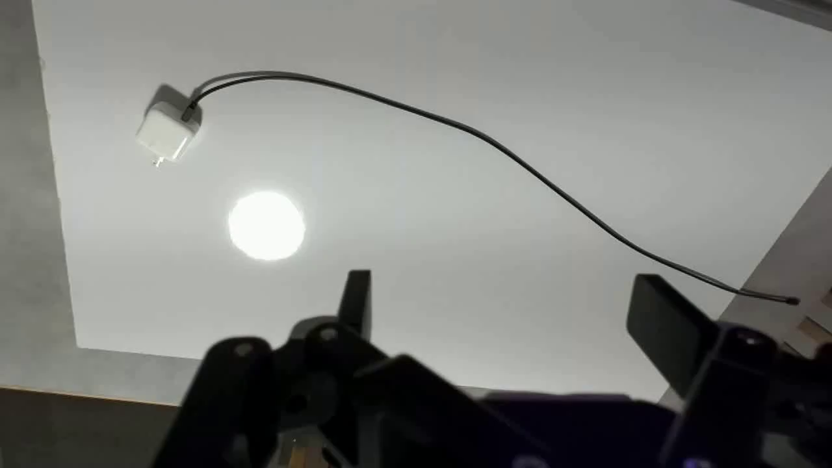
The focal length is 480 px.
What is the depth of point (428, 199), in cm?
56.9
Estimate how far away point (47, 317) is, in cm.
61.5
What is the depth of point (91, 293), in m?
0.597
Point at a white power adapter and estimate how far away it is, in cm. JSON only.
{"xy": [166, 134], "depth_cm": 46.9}
